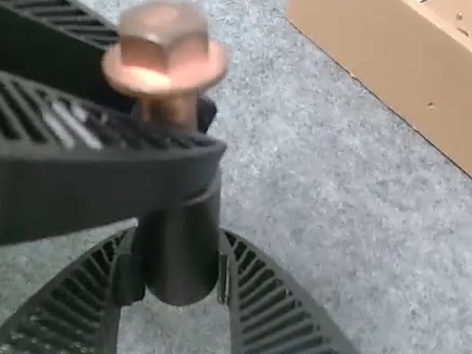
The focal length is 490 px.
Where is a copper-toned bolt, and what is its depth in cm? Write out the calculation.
Location: (163, 63)
Edge pixels: (119, 40), (217, 81)
Apparent size = sqrt((217 - 119)^2 + (81 - 40)^2) = 106 px
Real size: about 2.0 cm
Depth = focal length * real size / apparent size = 490 * 2.0 / 106 = 9.2 cm
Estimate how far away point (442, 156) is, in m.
0.293
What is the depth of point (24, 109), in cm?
7.0
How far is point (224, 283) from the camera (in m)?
0.123
